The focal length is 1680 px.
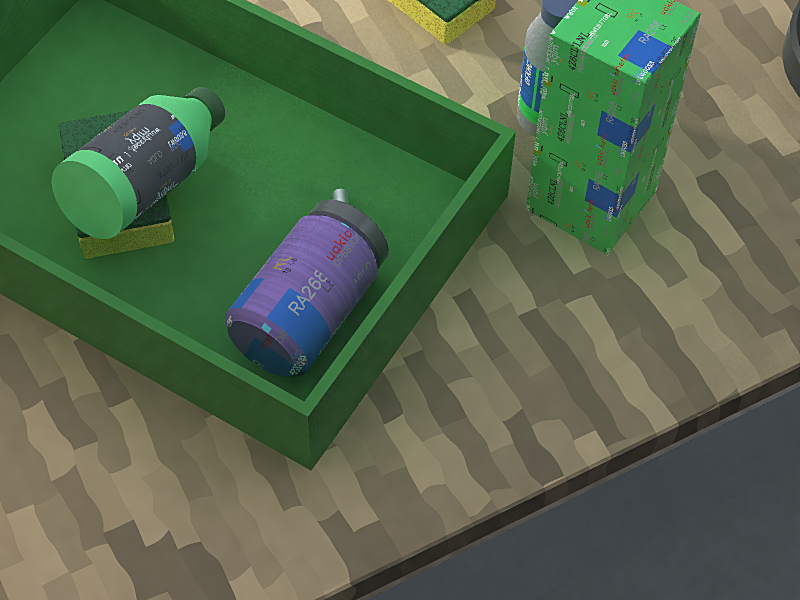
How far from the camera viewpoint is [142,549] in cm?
106.5

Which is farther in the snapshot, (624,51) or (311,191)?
(311,191)

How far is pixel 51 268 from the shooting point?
1.087m

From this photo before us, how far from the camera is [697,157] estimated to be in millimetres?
1237

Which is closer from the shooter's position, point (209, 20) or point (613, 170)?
point (613, 170)

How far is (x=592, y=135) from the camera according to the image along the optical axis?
109.7cm

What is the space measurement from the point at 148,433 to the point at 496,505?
233mm

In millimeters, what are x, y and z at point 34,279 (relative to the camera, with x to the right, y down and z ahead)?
(-241, -14, 1109)

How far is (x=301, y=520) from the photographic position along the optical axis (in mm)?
1078

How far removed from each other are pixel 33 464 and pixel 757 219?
0.534 metres

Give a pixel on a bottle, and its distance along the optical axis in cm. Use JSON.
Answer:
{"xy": [136, 161], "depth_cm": 109.9}

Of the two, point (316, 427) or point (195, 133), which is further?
point (195, 133)

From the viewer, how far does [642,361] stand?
1144 mm

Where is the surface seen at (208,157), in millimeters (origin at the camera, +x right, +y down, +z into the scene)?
(-139, -104, 1225)

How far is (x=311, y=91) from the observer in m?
1.240

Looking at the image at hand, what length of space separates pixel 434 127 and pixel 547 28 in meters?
0.105

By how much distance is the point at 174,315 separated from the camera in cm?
115.4

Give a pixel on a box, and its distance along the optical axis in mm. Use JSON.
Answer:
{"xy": [608, 114], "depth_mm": 1071}

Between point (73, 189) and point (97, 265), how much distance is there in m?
0.087
